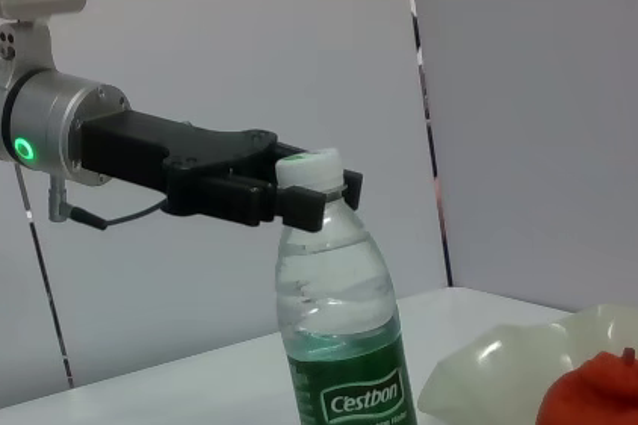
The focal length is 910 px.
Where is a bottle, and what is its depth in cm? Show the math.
Location: (336, 294)
Edge pixels: (285, 348), (399, 325)
Apparent span = √((399 − 285)² + (348 − 325)²) = 116 px
Actual span ≈ 6.0 cm
Depth = focal length × actual span ÷ apparent span = 910 × 6.0 ÷ 116 = 47.1 cm
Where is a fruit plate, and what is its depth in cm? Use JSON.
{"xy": [484, 390], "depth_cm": 55.8}
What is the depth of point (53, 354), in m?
0.88
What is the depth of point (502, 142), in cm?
82.2
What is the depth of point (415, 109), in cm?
91.7
